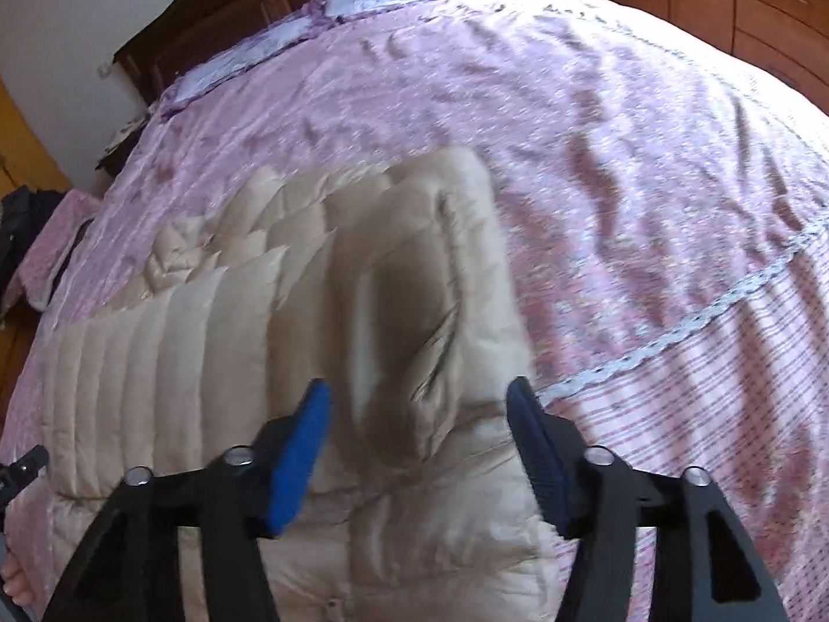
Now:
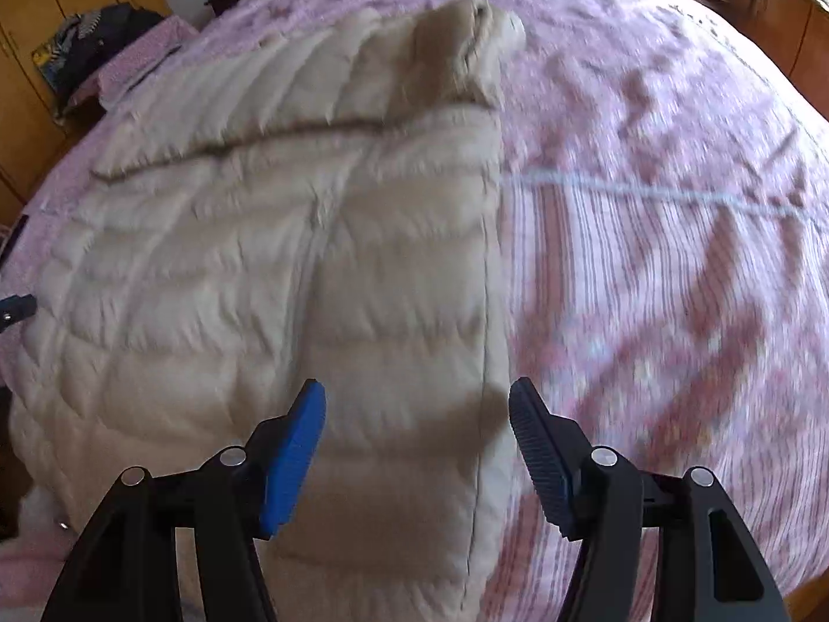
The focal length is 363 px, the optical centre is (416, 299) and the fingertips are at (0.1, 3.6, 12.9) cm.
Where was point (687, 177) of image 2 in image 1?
[692, 282]
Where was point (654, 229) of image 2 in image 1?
[684, 389]
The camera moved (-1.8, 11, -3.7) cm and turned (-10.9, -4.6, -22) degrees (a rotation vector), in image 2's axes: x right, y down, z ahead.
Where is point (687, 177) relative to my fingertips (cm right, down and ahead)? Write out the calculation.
Match in image 1: (692, 282)
Lens distortion: too large to triangulate
Estimated depth ≈ 19.2 cm
Right of the camera ≈ 19.1 cm
Down from the camera ≈ -8.6 cm
Offset = (right, down, depth) − fingertips = (19.1, -8.6, 19.2) − (0.1, 3.6, 12.9) = (19.0, -12.2, 6.3) cm
If I closed now, would that point be between the fingertips? no
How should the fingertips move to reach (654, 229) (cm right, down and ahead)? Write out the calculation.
Match in image 1: (684, 389)
Lens distortion: too large to triangulate
Estimated depth ≈ 17.5 cm
Right of the camera ≈ 13.9 cm
Down from the camera ≈ -4.0 cm
Offset = (right, down, depth) − fingertips = (13.9, -4.0, 17.5) − (0.1, 3.6, 12.9) = (13.8, -7.6, 4.6) cm
If I closed now, would that point be between the fingertips? no
